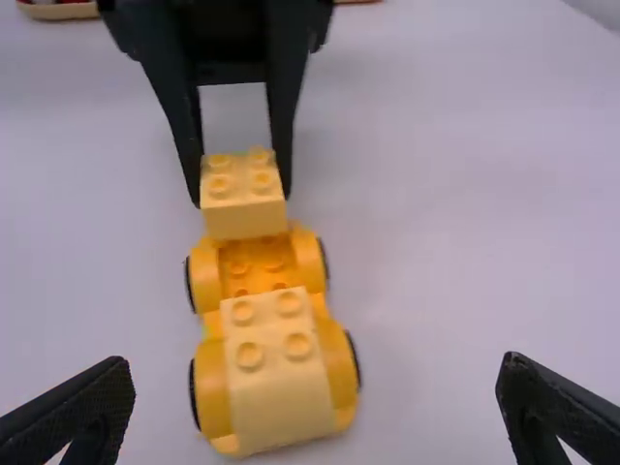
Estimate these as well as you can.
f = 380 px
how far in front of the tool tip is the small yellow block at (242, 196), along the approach 6.8 cm
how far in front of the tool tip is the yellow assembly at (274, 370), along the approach 2.1 cm
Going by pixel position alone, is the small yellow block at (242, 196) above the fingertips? Yes
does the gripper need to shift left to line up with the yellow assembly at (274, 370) Yes
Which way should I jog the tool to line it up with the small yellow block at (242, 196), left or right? Left
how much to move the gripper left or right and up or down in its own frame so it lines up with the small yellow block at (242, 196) 2.7 cm to the left; 2.3 cm up
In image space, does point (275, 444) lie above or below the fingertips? Below
